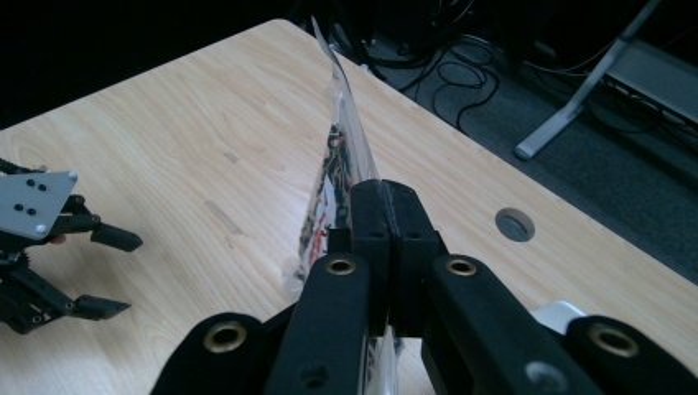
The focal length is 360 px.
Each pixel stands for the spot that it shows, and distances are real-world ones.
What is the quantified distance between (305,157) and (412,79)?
122.6cm

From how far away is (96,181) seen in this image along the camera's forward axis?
16.71 inches

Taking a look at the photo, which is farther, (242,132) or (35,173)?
(242,132)

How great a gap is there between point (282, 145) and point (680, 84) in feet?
4.673

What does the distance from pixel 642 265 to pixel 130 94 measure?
0.705 metres

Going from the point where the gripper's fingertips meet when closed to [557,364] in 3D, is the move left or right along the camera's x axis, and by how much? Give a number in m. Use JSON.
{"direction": "right", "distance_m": 0.020}

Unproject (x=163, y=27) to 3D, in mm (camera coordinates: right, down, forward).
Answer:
(-525, -485, 1011)

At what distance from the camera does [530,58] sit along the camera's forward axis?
1.711m

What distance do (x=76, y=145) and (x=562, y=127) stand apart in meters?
1.573

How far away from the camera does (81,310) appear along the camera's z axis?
0.942 ft

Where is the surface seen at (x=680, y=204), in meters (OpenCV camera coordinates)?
(1.208, 0.028, 1.292)

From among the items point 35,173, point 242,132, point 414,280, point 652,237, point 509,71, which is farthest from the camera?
point 509,71

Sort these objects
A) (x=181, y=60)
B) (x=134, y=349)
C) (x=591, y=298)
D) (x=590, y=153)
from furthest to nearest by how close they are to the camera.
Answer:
(x=590, y=153) → (x=181, y=60) → (x=591, y=298) → (x=134, y=349)

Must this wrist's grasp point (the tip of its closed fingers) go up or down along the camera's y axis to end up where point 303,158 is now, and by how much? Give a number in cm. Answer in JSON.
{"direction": "up", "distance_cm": 5.7}

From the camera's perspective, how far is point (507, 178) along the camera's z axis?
480 mm

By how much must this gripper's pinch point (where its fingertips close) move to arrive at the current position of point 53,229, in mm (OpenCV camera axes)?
(-248, 20, 176)

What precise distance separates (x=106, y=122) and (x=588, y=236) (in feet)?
2.102

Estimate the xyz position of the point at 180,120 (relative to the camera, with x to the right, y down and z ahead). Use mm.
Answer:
(-231, -105, 491)

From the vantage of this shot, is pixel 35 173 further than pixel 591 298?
No

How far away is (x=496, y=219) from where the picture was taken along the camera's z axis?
0.443 metres

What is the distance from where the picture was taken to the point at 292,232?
407 millimetres

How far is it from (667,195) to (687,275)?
337mm

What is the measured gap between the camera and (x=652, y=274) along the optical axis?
41.5 cm

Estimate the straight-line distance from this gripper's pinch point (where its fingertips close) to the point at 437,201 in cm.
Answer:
35.1

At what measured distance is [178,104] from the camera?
0.508 meters

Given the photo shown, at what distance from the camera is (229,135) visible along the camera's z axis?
0.483 metres

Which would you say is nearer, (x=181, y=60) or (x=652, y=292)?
(x=652, y=292)
